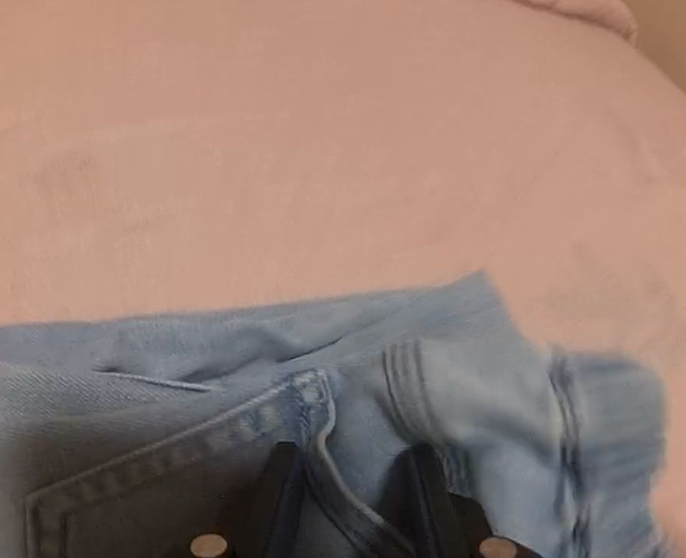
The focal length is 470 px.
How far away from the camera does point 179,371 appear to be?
0.13 metres

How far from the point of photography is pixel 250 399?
0.12 meters

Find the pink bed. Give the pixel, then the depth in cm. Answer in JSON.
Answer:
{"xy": [286, 147], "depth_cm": 20.5}

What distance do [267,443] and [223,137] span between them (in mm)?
140

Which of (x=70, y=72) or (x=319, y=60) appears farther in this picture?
(x=319, y=60)

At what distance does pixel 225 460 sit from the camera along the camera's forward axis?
0.11 m

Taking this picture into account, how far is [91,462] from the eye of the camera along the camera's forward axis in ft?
0.33

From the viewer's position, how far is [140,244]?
0.16 m

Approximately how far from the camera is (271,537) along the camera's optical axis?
0.246 ft

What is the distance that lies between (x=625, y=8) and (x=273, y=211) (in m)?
0.76

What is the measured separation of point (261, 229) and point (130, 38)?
17.7 cm

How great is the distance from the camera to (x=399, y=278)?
0.17 m

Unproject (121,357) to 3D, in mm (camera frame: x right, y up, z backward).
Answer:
(-64, -21, -123)

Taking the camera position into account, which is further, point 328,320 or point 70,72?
point 70,72

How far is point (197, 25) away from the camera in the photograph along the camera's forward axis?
259 mm

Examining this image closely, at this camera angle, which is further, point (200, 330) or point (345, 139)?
point (345, 139)

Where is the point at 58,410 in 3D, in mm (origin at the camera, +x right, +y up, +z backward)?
(-77, -32, -106)
